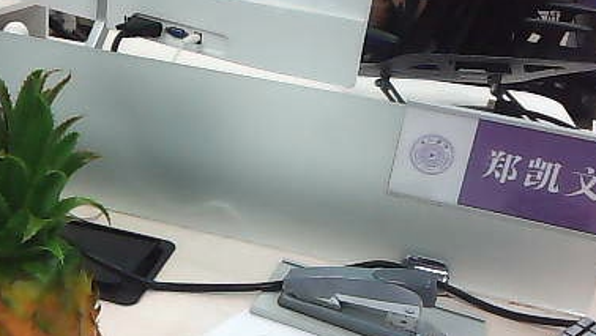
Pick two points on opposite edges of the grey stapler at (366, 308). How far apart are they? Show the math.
Actual span: about 5.4 cm
Edge pixels: (358, 333), (380, 268)
Apparent span = sqrt((380 - 358)^2 + (333 - 268)^2) = 69 px
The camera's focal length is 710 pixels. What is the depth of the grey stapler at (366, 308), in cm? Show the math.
Distance = focal length * actual span / apparent span = 710 * 5.4 / 69 = 55.6 cm
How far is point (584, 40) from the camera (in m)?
3.411
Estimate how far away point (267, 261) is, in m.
0.667
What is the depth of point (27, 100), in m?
0.384
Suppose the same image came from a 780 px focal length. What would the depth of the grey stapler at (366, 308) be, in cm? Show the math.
Distance = focal length * actual span / apparent span = 780 * 5.4 / 69 = 61.0 cm
